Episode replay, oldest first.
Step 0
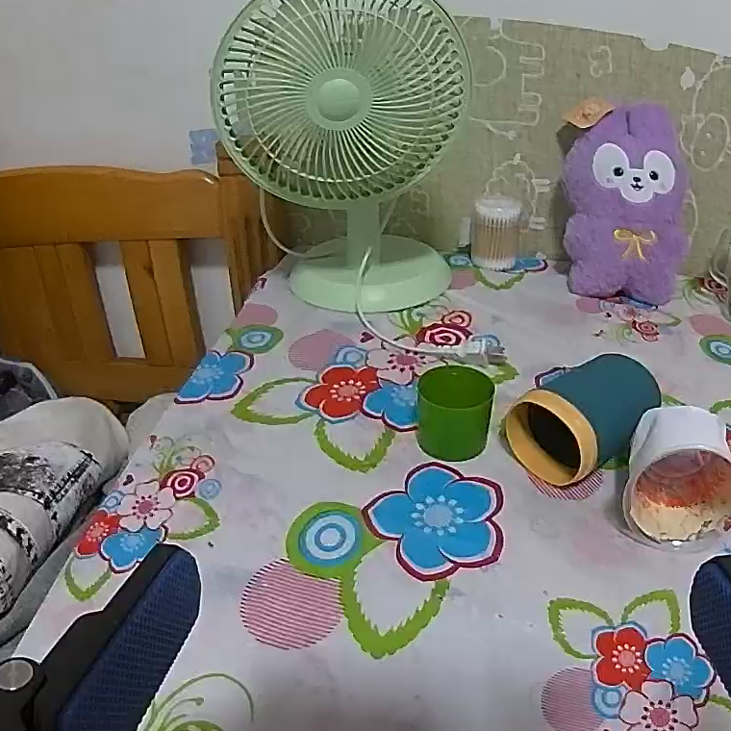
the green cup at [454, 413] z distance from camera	15.0 in
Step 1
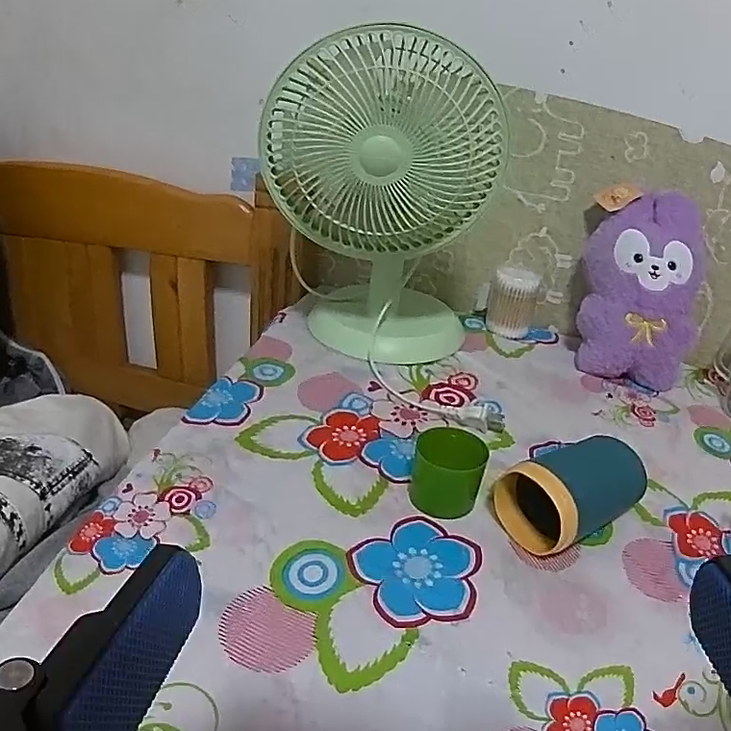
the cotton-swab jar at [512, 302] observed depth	26.9 in
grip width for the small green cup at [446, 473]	1.9 in
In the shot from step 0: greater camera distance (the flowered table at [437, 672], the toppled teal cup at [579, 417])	the toppled teal cup
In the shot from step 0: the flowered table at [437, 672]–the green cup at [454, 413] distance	6.6 in
